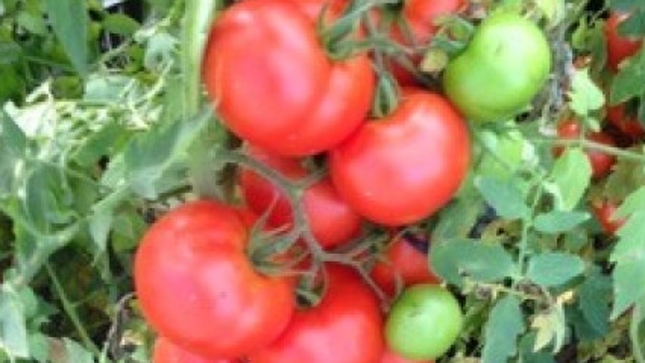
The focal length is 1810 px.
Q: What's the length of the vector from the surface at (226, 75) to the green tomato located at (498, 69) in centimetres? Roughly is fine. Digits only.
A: 12
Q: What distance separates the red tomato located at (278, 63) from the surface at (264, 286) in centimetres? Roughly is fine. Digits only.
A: 13
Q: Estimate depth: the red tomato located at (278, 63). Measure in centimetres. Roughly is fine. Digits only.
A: 78
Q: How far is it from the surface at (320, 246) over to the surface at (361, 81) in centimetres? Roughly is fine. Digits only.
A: 11
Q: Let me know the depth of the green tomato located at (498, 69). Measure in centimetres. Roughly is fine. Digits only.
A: 82
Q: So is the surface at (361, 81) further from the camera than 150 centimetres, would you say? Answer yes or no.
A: No
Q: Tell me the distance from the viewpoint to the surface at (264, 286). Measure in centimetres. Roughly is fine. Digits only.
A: 87
